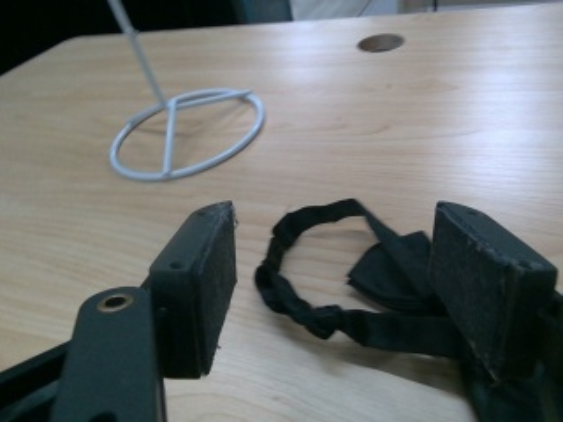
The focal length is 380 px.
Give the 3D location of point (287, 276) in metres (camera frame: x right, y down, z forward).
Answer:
(0.004, 0.035, 0.205)

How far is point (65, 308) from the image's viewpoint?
0.731ft

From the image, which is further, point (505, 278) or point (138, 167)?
point (138, 167)

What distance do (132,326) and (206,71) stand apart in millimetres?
418

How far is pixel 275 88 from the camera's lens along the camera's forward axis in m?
0.370

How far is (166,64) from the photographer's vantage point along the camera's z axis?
0.478 m

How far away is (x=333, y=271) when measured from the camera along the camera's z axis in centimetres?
20.1

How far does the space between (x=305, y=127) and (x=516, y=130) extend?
0.499 feet

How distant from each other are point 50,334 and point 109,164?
0.523 ft

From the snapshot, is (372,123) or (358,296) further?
(372,123)

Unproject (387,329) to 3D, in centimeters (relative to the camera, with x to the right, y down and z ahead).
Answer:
(4.4, 4.8, 15.3)

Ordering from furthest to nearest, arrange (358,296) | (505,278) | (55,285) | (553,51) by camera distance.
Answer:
(553,51) > (55,285) > (358,296) > (505,278)

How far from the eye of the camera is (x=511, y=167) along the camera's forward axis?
226mm

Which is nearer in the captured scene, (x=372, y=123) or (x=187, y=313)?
(x=187, y=313)

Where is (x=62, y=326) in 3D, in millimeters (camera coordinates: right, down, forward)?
(-118, 63, 214)

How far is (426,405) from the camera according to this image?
145 millimetres

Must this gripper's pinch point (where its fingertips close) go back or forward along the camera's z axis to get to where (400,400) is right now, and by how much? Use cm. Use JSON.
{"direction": "forward", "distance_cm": 3.7}

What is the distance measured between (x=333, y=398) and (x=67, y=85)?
0.509 meters

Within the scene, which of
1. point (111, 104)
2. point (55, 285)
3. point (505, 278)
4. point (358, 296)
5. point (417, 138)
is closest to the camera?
point (505, 278)

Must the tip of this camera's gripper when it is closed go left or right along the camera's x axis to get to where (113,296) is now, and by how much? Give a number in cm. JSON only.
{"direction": "left", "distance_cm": 4.5}

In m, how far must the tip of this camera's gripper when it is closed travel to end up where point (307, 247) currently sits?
0.106

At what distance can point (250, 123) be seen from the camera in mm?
328

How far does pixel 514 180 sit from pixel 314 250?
12.7 centimetres

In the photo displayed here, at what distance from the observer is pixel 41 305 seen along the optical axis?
0.229 m

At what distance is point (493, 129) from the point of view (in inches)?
10.10

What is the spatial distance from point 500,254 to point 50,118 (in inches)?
18.79

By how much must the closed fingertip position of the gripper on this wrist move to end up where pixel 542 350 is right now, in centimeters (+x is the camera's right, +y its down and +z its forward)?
(3.2, 1.9, -4.5)
